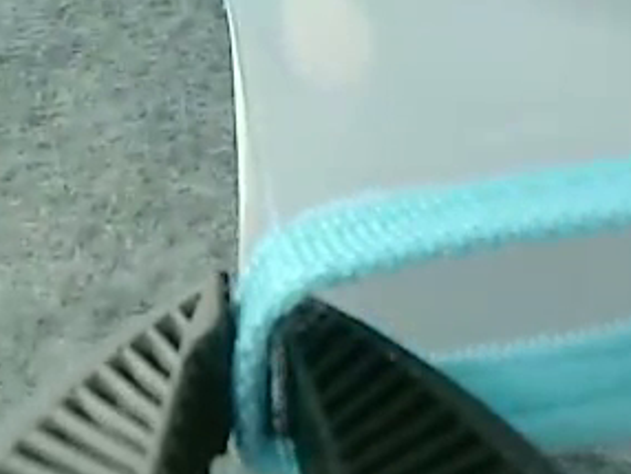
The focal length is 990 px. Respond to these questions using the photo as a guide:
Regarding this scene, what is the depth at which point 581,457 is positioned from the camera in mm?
207

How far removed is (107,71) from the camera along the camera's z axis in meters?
0.300

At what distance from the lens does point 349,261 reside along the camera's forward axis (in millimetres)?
113

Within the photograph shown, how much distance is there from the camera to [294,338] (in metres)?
0.117

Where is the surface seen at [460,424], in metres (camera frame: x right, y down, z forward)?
(0.014, 0.018, 0.099)

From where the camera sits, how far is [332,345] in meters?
0.115

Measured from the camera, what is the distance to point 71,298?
0.818ft

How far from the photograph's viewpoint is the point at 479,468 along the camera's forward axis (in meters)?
0.093

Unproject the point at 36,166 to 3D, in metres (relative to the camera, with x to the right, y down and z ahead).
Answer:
(-0.078, -0.020, 0.279)

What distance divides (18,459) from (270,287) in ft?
0.111

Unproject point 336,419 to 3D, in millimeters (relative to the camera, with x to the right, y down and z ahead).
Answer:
(2, 18, 103)

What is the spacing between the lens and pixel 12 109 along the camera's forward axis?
0.967 feet

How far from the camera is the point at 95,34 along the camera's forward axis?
1.021ft
